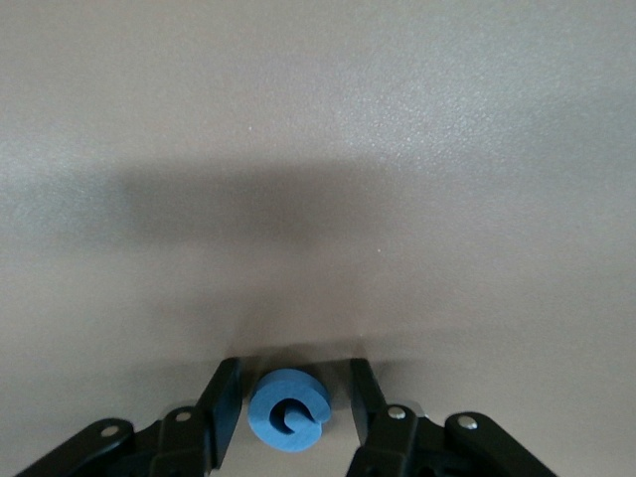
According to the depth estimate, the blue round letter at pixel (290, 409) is 0.150 meters from the camera.
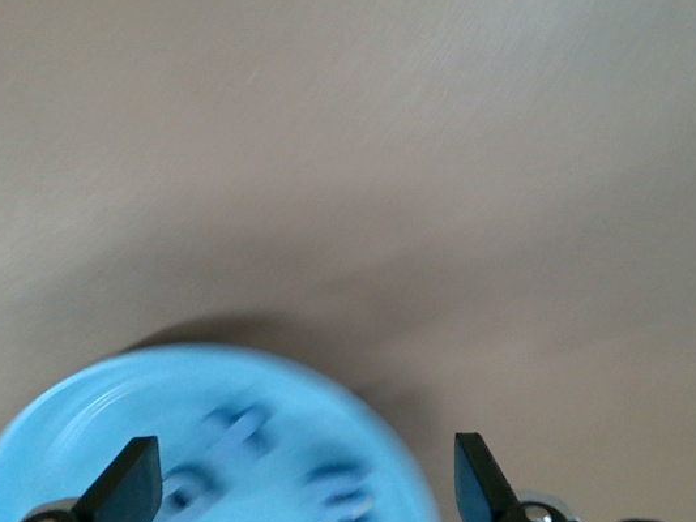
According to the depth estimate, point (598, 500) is 0.235 meters from the camera.
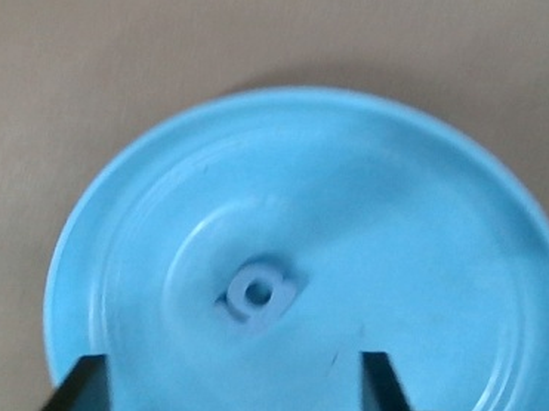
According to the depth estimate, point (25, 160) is 0.234 meters from the camera.
